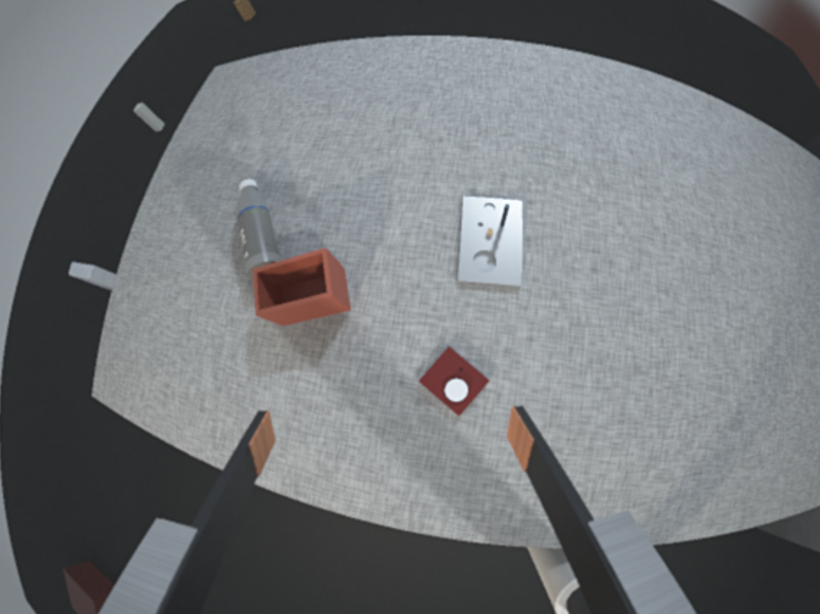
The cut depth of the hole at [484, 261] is 0.7 cm.
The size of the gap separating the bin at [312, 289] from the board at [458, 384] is 13.2 cm.
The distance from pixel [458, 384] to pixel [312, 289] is 23.8 cm.
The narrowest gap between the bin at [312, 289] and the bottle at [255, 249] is 1.8 cm.
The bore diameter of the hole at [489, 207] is 1.7 cm.
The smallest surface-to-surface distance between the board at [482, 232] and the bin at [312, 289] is 14.7 cm.
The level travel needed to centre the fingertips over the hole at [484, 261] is 19.0 cm.
